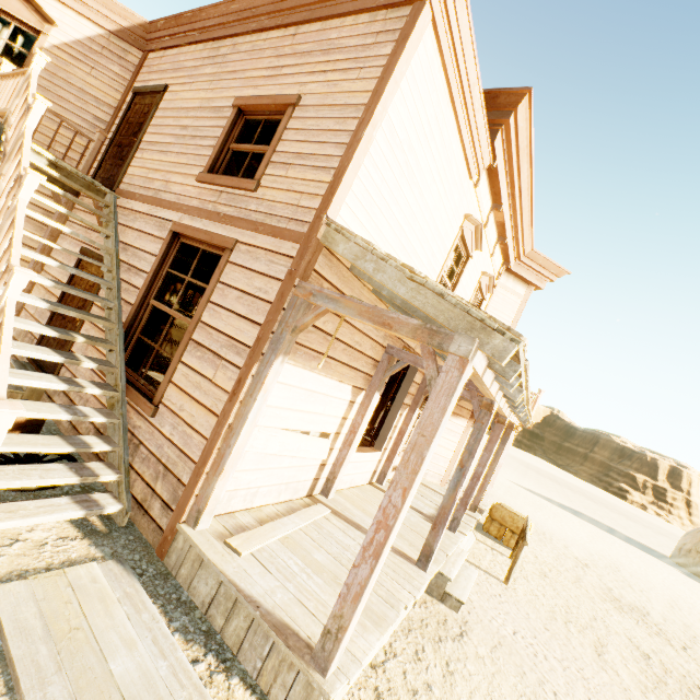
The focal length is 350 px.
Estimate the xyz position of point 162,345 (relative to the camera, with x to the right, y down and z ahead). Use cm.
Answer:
(-465, -12, 868)

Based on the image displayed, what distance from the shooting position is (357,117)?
3898 millimetres

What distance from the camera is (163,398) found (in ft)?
13.9

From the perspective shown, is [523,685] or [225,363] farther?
[523,685]

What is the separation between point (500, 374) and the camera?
3297 millimetres

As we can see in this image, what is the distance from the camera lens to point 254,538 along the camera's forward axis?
3.83 meters

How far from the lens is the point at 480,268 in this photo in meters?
8.75

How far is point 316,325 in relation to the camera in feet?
14.0

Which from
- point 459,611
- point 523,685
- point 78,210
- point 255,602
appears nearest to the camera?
point 255,602

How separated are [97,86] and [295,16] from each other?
4.78m

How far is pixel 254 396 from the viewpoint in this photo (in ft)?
12.0

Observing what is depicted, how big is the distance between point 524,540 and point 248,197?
24.2ft

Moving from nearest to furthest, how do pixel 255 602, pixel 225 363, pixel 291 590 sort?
pixel 255 602, pixel 291 590, pixel 225 363

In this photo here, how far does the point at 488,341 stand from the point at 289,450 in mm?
3046

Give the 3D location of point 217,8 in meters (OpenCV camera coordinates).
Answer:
(-2.18, -5.61, 5.75)

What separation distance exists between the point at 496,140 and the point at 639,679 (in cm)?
919

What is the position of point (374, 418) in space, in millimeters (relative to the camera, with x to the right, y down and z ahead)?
(937, 2603, 13328)

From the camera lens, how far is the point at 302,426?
15.7ft

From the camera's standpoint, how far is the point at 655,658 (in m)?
6.62

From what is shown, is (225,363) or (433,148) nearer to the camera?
(225,363)

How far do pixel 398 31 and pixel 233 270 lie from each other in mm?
3284

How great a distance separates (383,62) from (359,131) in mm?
898
